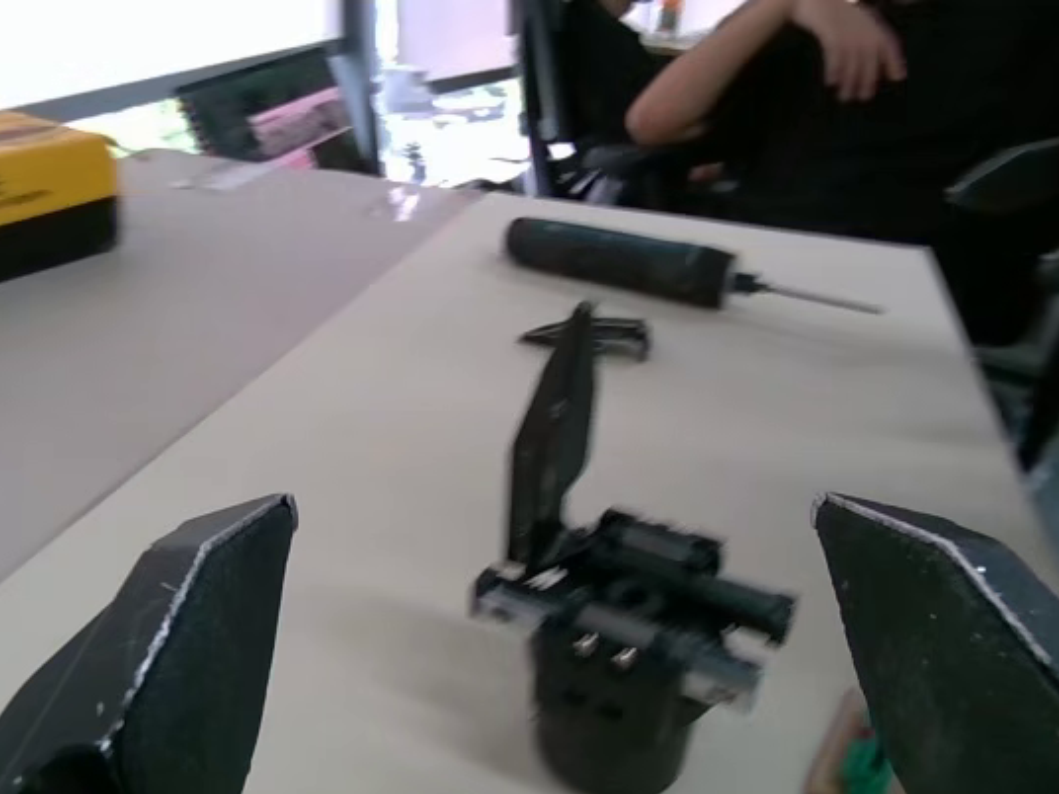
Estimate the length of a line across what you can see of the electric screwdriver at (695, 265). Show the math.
True size ≈ 4.0 cm
Edges: (687, 303), (700, 245)
Size in the image = √((700 - 687)² + (303 - 245)²) = 59 px
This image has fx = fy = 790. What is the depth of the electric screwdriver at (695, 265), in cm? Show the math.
Depth = focal length · true size / size in the image = 790 · 4.0 / 59 = 53.6 cm
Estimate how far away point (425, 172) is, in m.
1.274
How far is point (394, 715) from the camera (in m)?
0.247
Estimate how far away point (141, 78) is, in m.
1.042
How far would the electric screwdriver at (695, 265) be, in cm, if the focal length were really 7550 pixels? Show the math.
Depth = focal length · true size / size in the image = 7550 · 4.0 / 59 = 511.9 cm
